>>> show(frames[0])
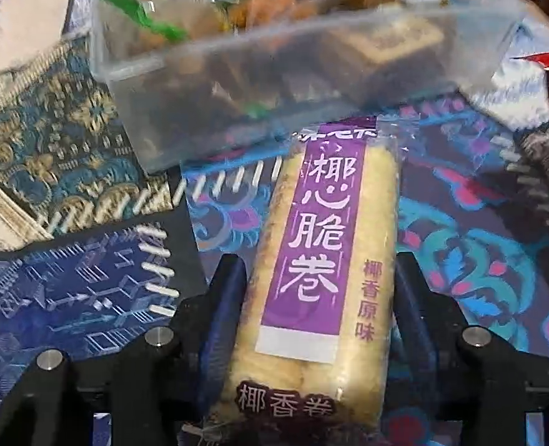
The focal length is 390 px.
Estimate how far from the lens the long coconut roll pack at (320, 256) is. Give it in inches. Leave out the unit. 4.5
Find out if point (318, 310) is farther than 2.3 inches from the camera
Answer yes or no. Yes.
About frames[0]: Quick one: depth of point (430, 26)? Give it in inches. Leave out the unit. 6.8
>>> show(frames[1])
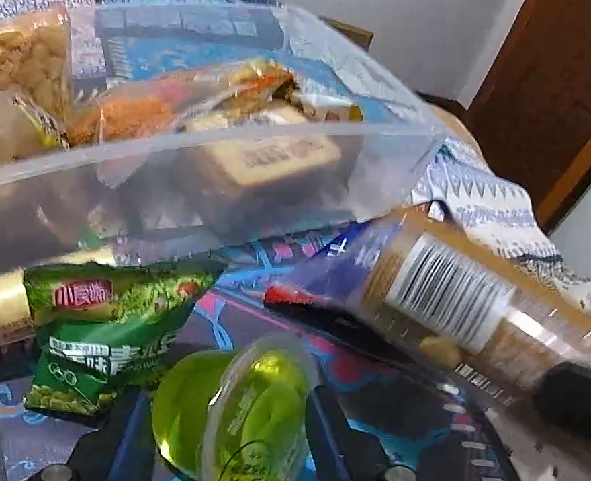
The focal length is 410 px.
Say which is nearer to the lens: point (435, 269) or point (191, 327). point (435, 269)
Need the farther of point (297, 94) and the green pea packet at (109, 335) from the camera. point (297, 94)
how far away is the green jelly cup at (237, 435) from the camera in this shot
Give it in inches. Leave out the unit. 4.0
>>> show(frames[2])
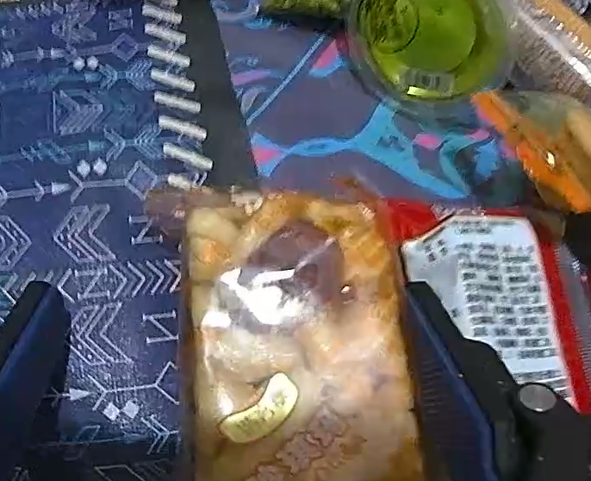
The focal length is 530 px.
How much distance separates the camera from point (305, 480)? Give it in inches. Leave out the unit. 3.7
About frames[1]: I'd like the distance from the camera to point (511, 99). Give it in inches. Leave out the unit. 70.0
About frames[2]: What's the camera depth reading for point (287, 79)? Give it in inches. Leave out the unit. 6.6
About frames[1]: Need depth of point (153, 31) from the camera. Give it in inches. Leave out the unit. 9.3
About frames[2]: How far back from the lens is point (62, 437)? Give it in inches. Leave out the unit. 4.3
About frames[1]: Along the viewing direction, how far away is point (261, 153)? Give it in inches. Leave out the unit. 6.2
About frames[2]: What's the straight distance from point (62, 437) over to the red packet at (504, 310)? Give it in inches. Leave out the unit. 4.2
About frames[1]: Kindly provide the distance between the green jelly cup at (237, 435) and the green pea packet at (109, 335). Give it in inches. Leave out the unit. 1.7
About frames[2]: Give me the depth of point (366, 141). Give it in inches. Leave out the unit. 6.4
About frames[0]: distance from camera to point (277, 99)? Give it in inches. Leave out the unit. 7.2
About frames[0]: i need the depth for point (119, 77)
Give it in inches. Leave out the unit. 5.3
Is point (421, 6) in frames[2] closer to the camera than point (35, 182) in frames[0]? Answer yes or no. Yes.
